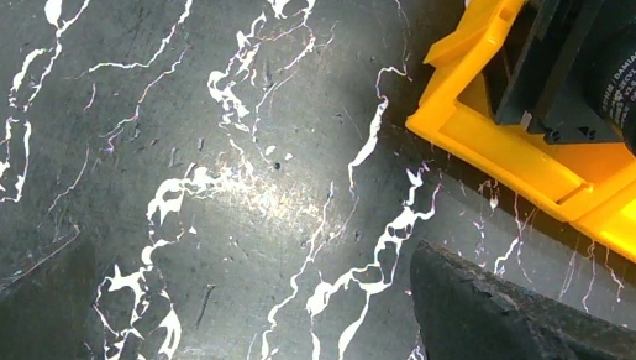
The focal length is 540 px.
How far back from the lens is the surface at (146, 111), in mm? Roughly is fine.
295 mm

Say how far the surface at (159, 208) is from the surface at (616, 239). Use mm. Roughly is fine.
264 mm

Give me the range from the camera to the surface at (201, 95). Use mm. Roughly is fine.
306 mm

From the camera's viewpoint, is the surface at (616, 239) closer in than the surface at (10, 36)? True or false?
False

